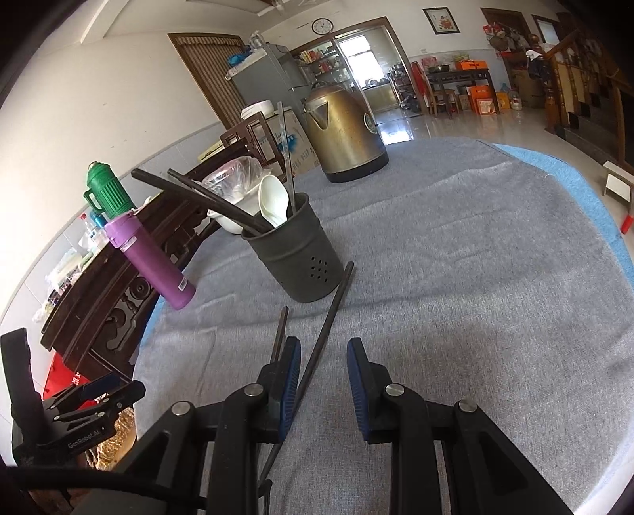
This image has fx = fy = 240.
Camera-to-spoon at (x=273, y=206) range? Measure in cm. Digits only.
25.8

How long would a straight line from the spoon at (x=273, y=206) to the black chopstick at (x=327, y=321) be? Measure in cm. Digits only.
13.7

Report the depth value at the spot at pixel (x=278, y=100). Measure in cm. Digits only.
222.0

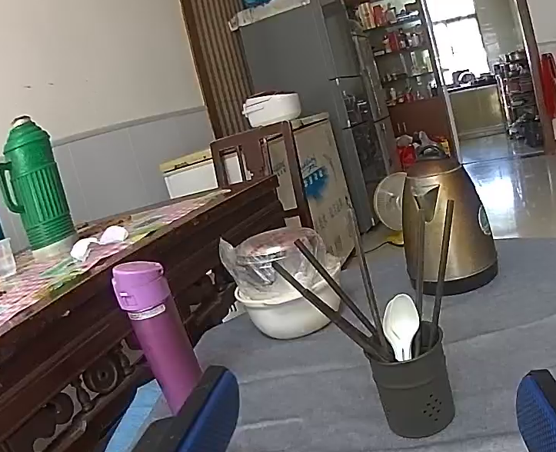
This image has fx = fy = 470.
Camera-to-purple thermos at (x=155, y=330) range? Measure in cm. Digits only.
55.8

How long would a straight line from the dark grey utensil holder at (x=414, y=389) to the purple thermos at (x=155, y=330) be? Measure in cm. Digits only.
31.4

Report the depth value at the dark grey utensil holder at (x=414, y=389). Measure in cm. Digits only.
41.7

